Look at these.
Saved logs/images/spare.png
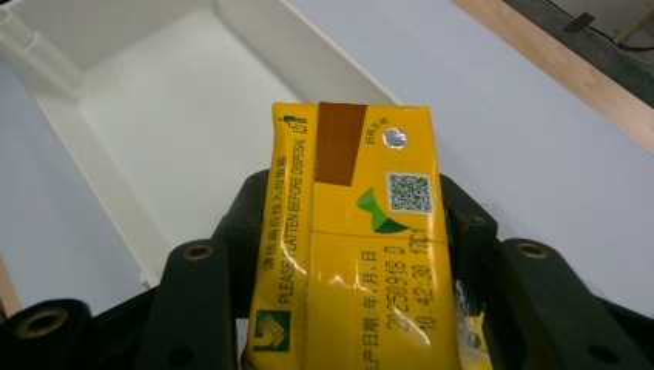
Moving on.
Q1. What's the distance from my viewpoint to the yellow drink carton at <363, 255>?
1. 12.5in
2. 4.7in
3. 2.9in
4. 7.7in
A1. 3

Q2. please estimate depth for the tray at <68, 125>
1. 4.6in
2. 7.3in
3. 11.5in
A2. 3

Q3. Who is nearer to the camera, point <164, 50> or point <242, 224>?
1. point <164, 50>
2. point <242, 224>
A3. 2

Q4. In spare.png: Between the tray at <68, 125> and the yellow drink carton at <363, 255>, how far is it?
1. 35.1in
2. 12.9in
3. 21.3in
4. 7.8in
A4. 2

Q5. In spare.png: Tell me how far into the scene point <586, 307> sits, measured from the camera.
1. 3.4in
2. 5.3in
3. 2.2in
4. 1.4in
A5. 3

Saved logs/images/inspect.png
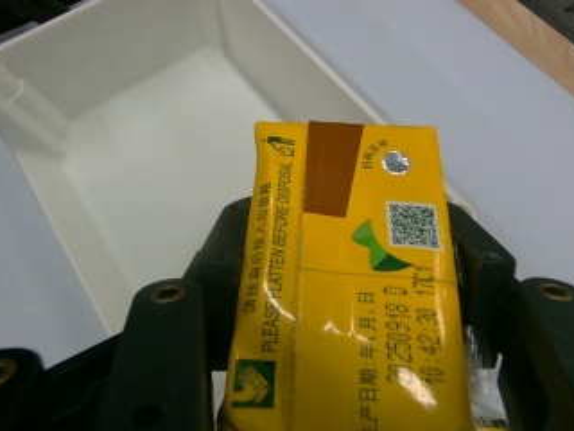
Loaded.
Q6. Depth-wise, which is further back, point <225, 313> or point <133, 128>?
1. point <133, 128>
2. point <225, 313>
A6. 1

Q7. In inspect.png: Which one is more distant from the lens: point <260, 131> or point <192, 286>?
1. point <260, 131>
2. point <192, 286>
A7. 1

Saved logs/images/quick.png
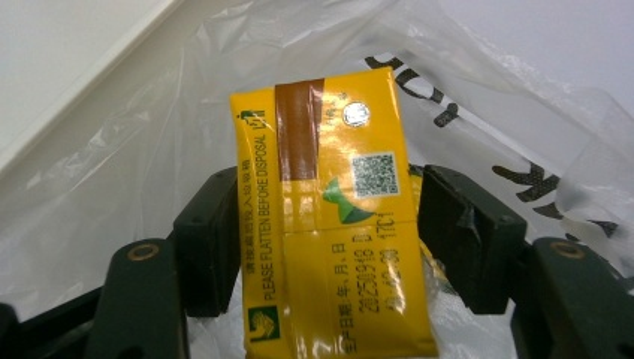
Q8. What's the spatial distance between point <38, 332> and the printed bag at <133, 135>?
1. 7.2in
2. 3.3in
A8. 2

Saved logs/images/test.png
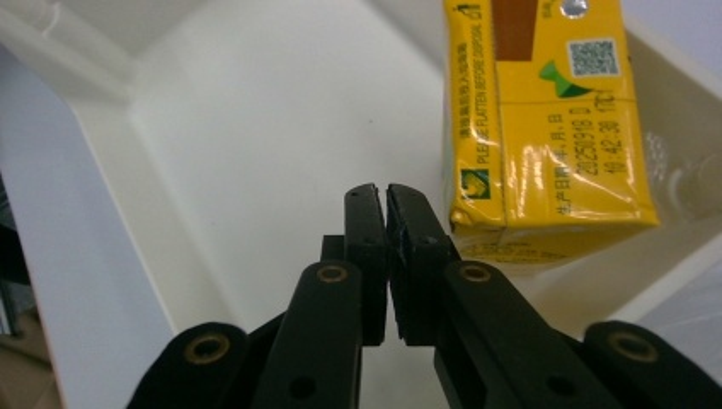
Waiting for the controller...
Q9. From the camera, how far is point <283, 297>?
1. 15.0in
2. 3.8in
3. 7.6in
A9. 3

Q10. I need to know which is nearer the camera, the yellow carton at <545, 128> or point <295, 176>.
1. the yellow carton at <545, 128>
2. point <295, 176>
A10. 1

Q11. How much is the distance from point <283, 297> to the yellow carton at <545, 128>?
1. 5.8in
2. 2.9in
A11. 1

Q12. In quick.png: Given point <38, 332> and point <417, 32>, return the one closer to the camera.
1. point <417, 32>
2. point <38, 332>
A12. 2

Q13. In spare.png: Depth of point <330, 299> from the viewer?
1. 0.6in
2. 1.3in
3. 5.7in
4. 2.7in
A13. 4

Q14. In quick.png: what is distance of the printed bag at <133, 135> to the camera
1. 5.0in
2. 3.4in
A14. 1

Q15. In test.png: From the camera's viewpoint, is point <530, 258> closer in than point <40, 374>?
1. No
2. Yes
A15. 2

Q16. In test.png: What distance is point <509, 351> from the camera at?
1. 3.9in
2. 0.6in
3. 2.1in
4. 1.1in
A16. 3

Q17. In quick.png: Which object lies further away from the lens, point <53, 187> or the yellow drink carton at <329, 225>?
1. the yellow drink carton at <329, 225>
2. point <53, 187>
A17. 2

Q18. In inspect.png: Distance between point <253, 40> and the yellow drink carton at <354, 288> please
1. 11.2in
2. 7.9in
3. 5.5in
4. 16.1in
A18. 1

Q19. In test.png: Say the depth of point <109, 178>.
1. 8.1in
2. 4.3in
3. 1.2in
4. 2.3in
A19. 1

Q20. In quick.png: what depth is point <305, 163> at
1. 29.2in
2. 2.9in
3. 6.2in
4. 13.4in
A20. 2

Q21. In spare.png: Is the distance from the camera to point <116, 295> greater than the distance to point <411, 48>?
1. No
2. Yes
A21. 1

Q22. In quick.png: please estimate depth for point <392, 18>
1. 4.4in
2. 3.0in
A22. 1

